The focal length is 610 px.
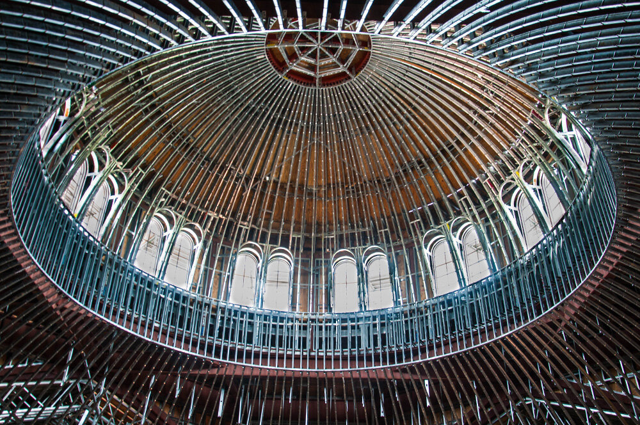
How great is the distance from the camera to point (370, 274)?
71.4 ft

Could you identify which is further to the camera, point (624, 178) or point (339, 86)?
point (339, 86)

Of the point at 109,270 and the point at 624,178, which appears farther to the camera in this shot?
the point at 109,270

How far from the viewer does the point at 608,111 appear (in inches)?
463

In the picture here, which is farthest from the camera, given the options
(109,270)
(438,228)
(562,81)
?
(438,228)

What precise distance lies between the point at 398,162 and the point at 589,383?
9016mm

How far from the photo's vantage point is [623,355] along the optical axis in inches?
603

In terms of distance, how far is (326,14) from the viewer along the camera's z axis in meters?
12.2

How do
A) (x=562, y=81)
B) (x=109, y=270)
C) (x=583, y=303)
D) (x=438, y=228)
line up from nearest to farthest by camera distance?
(x=562, y=81) → (x=583, y=303) → (x=109, y=270) → (x=438, y=228)

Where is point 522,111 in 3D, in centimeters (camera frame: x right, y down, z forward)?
(589, -295, 1766)

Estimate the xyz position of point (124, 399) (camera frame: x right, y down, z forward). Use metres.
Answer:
(-5.58, 5.34, 17.33)

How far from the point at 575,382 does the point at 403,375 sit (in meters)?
4.84

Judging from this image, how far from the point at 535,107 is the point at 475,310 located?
603 cm

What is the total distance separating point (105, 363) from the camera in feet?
54.2

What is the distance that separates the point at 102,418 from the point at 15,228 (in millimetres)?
6324

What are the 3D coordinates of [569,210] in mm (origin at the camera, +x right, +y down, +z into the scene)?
(6406, -58, 15602)

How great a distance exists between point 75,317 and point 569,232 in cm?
1287

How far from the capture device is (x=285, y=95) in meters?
20.0

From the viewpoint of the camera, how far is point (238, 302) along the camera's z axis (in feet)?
68.5

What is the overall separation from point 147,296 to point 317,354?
5393mm

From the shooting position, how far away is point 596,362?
576 inches

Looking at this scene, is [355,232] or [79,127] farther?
[355,232]

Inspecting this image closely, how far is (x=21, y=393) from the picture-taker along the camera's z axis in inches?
649
